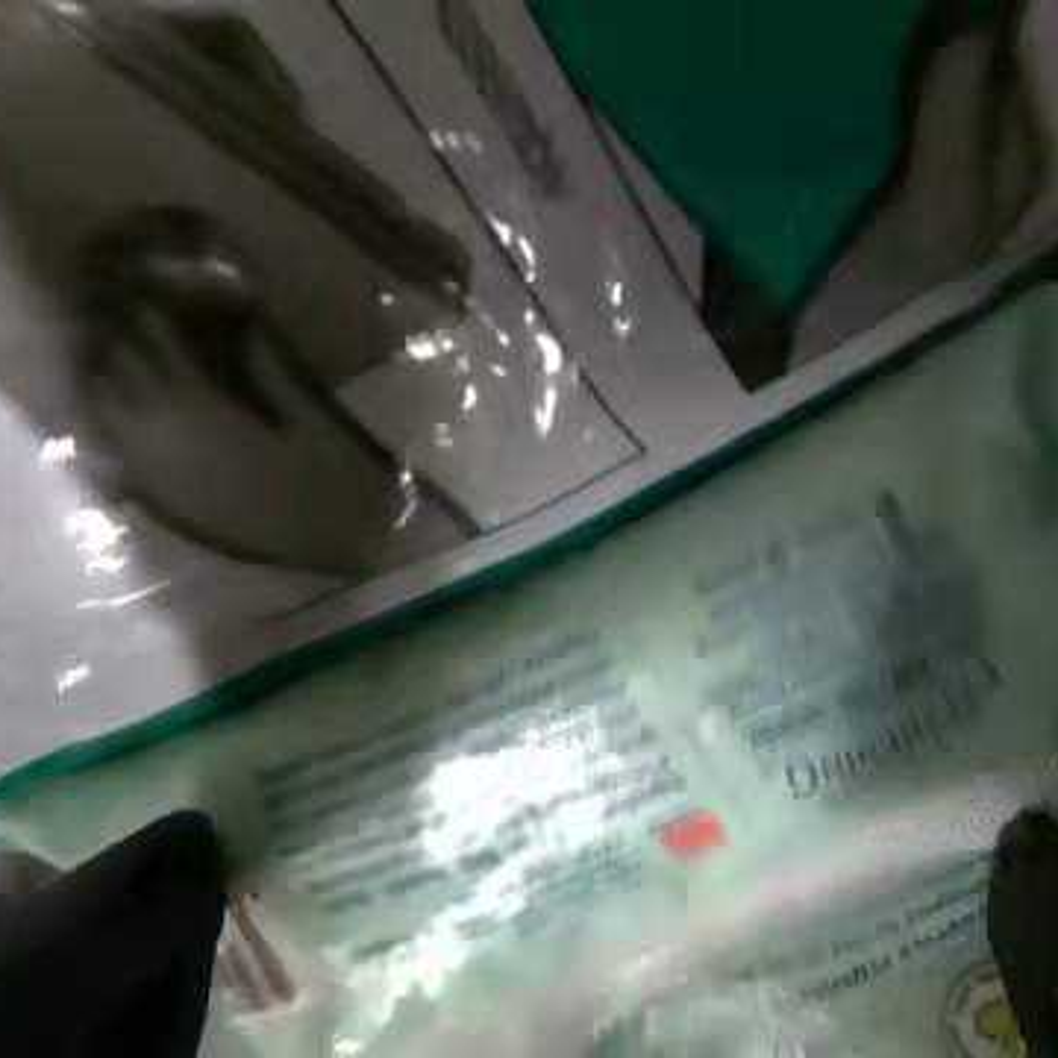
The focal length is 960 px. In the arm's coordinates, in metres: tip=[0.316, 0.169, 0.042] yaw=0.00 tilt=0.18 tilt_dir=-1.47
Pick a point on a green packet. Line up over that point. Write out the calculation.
Green packet: pixel (609, 750)
Going straight down, the gripper lands at: (591, 867)
Gap right in the picture ≈ 0.001 m
Gap up in the picture ≈ 0.015 m
Picture right, in the arm's axes = (cos(yaw), sin(yaw)) = (cos(0.00), sin(0.00)) = (1.000, 0.000)
Picture up, in the arm's axes = (-sin(yaw), cos(yaw)) = (0.000, 1.000)
Move = gap right · picture right + gap up · picture up = 0.001 · (1.000, 0.000) + 0.015 · (0.000, 1.000) = (0.001, 0.015) m
New position = tip + move = (0.316, 0.169) + (0.001, 0.015) = (0.317, 0.184) m
Length of the move = √(0.001² + 0.015²) = 0.015 m
Lined up before moving (within 0.02 m)? 0.015 < 0.02, so yes
